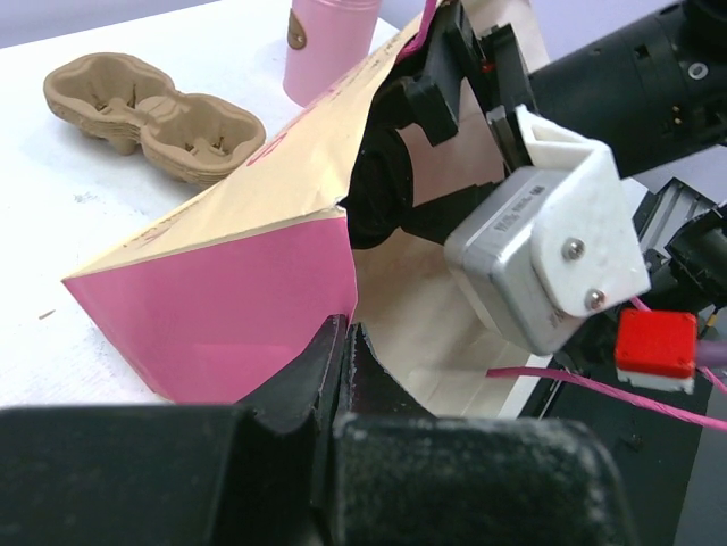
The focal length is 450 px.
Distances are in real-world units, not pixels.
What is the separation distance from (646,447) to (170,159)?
0.517 m

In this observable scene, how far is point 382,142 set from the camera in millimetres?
251

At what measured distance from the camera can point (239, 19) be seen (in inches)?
26.94

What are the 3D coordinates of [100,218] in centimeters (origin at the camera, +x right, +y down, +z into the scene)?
(-24.6, -5.6, 41.9)

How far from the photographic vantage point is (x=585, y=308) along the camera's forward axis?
11.9cm

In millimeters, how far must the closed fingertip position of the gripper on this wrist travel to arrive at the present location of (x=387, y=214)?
134

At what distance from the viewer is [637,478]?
393 mm

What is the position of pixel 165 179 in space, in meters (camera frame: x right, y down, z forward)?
(-0.205, -0.104, 0.465)

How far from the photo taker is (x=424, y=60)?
172 millimetres

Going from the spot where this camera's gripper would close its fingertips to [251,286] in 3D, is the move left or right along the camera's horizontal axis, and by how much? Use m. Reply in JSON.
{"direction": "left", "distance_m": 0.037}

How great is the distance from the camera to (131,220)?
1.398 feet

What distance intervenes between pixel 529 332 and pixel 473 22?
15.1cm

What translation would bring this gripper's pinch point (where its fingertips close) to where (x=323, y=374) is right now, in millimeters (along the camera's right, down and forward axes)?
(-3, 3, -55)

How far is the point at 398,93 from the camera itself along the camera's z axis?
16.6 cm

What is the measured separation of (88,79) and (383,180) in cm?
38.6

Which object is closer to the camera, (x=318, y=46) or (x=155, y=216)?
(x=155, y=216)

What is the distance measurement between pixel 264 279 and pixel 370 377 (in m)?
0.084

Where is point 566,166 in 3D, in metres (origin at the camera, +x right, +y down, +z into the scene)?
(0.055, -0.030, 0.119)

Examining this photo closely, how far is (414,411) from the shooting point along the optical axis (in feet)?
0.253

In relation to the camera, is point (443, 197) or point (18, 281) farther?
point (18, 281)

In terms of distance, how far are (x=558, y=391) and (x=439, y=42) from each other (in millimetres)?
366

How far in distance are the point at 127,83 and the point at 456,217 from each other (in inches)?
16.95

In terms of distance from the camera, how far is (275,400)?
0.080m

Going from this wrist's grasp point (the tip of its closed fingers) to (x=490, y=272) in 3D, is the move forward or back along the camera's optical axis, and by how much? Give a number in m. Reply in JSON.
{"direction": "back", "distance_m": 0.040}

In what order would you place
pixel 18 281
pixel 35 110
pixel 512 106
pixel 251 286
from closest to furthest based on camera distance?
pixel 512 106
pixel 251 286
pixel 18 281
pixel 35 110

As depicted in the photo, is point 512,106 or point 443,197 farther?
point 443,197

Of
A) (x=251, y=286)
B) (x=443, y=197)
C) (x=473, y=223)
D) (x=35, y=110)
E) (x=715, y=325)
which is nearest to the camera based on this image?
(x=473, y=223)
